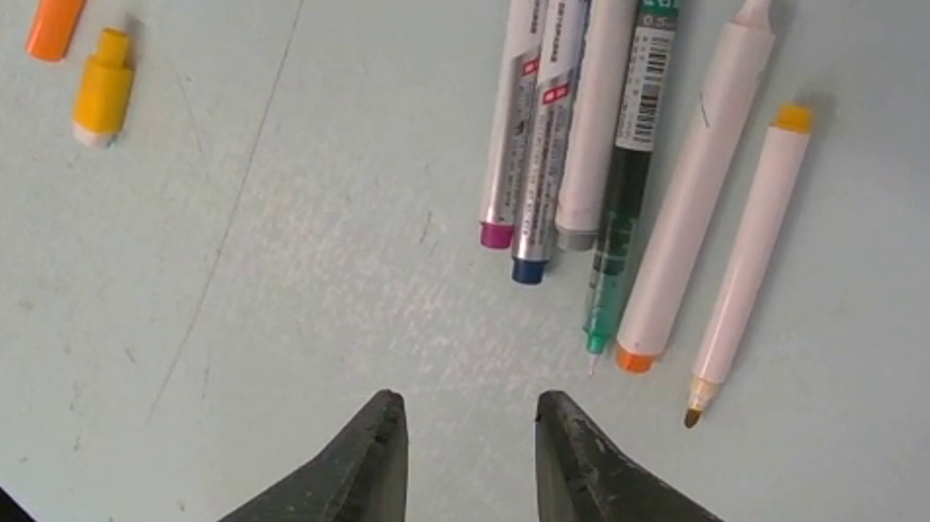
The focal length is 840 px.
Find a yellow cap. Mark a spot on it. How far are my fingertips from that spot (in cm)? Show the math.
Where the fingertips would meet: pixel (468, 411), depth ≈ 14.9 cm
Yellow cap: pixel (104, 85), depth ≈ 28.6 cm
Ahead = object depth - fingertip depth = 28.6 - 14.9 = 13.7 cm
Right of the fingertips ≈ -12.5 cm
Down from the fingertips ≈ -9.5 cm
Total distance = sqrt(ahead^2 + right^2 + down^2) = sqrt(13.7^2 + (-12.5)^2 + (-9.5)^2) = 20.8 cm
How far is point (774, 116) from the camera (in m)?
0.207
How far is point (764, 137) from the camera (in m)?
0.208
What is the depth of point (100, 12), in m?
0.292
